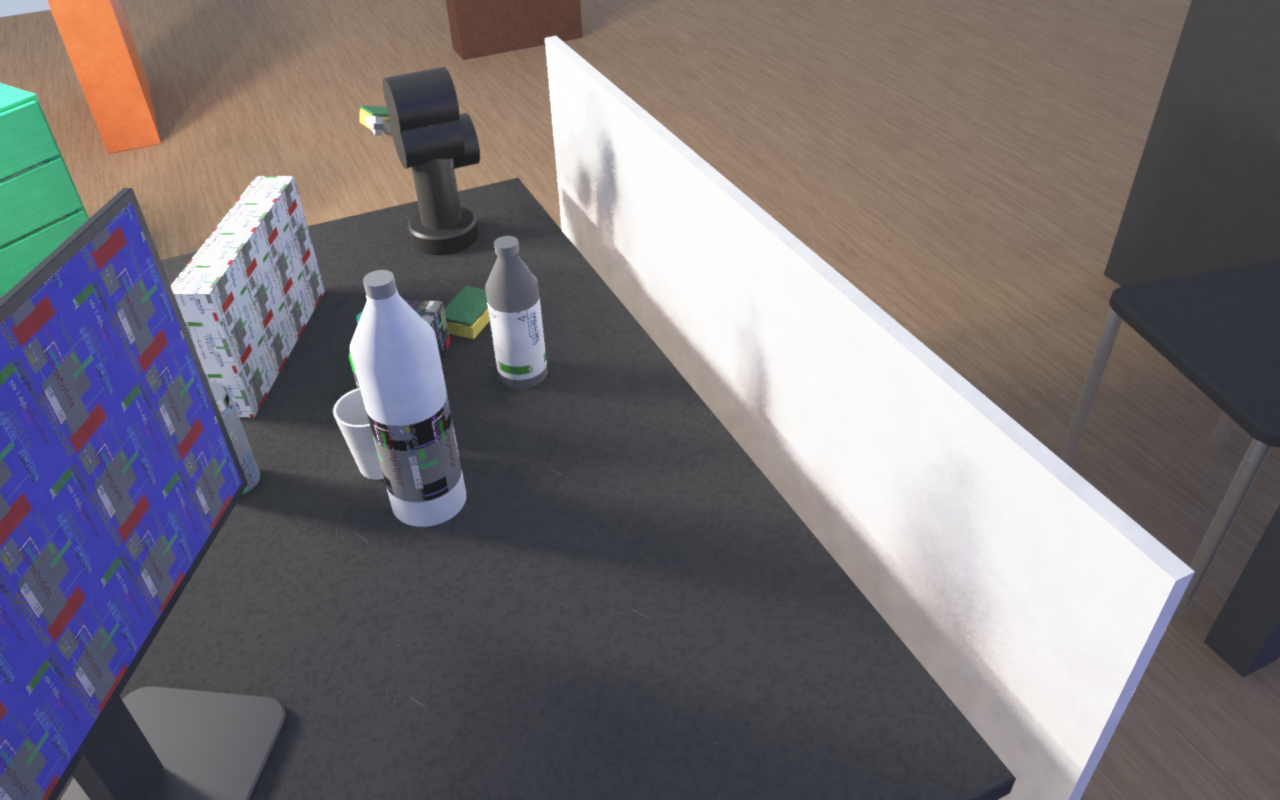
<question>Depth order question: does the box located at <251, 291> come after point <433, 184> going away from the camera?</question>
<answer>No</answer>
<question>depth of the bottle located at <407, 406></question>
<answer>1.027 m</answer>
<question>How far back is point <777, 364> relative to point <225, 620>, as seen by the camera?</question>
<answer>0.211 m</answer>
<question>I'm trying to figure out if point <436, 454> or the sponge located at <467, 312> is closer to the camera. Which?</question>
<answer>Point <436, 454></answer>
